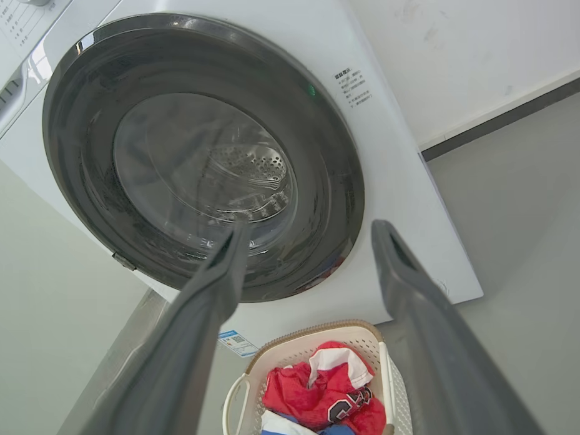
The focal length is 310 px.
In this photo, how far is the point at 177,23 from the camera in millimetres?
322

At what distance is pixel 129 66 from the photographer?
371 millimetres

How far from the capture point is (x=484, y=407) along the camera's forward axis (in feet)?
0.170

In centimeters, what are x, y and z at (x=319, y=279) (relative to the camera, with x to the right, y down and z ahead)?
(4.9, 10.5, 53.1)

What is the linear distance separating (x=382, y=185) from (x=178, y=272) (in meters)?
0.409

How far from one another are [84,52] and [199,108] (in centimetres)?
13.9

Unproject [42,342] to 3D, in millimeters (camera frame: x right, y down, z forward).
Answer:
(-821, 416, 1042)

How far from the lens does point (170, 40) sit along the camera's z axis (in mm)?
337

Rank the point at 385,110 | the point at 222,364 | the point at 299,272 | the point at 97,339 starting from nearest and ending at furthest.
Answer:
the point at 385,110, the point at 299,272, the point at 222,364, the point at 97,339

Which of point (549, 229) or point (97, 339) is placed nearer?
point (549, 229)

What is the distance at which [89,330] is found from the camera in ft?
3.888

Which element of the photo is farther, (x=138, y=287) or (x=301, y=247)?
(x=138, y=287)

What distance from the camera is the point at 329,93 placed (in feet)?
1.249

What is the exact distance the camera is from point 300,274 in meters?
0.530

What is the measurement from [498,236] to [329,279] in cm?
41.0

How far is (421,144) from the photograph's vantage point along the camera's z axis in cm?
98.6

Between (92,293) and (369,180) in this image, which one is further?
(92,293)

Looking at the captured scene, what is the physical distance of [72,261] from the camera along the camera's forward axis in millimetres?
1211

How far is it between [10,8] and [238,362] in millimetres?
863

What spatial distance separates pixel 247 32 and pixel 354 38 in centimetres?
12.4

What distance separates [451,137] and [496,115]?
0.446 ft

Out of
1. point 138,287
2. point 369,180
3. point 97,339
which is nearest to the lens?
point 369,180

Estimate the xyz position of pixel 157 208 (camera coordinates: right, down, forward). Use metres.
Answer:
(-0.247, -0.019, 0.583)
